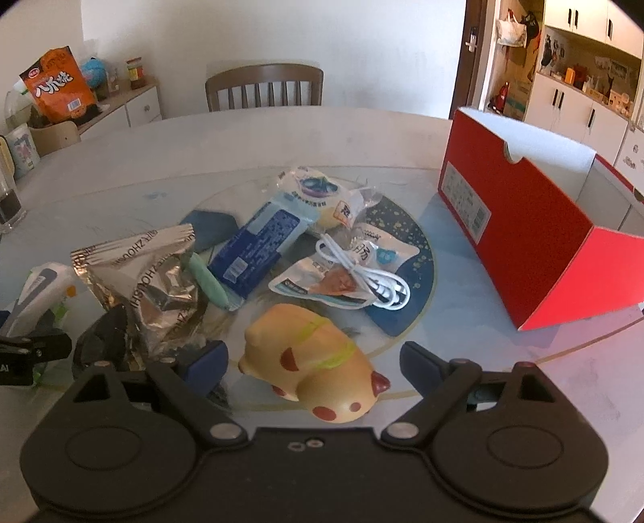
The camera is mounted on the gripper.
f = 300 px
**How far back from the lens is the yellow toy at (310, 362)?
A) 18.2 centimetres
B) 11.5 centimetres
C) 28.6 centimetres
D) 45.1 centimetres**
B

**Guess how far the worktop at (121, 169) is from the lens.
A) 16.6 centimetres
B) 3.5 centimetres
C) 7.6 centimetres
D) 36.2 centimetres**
D

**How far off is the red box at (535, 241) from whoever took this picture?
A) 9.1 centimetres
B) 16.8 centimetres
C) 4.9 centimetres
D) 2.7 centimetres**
B

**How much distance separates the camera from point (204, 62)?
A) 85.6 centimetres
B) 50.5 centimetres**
A

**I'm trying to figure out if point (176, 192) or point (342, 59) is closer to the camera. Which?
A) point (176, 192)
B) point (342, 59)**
A

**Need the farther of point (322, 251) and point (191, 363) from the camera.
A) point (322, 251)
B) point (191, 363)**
A

